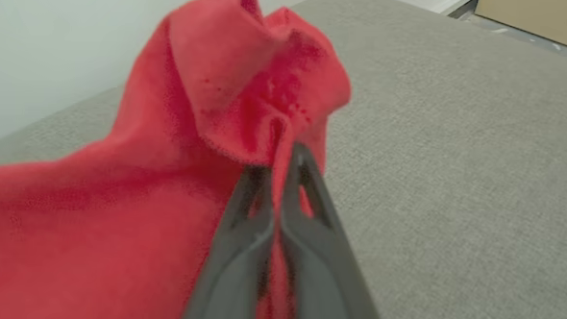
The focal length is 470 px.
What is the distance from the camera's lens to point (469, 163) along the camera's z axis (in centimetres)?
29.0

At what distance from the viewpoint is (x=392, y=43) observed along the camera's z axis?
42.9 cm

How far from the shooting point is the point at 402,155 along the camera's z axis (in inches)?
11.28

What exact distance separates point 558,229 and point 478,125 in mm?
95

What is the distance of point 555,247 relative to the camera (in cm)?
24.5

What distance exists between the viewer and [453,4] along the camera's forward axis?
1.102 metres

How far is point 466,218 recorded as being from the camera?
0.825 ft

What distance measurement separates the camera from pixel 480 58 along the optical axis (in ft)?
1.390

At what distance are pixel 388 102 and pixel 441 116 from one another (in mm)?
38

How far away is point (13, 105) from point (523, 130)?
0.429 metres

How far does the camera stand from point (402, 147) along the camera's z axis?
0.293 metres

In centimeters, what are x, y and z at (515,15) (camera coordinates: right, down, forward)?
(55.8, -34.5, 110.8)

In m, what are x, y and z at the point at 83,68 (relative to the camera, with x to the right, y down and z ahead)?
(-0.199, -0.091, 0.458)

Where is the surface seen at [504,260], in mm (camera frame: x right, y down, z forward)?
(110, 50, 233)

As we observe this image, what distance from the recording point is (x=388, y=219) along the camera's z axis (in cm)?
24.3

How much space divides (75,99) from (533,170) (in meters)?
0.411
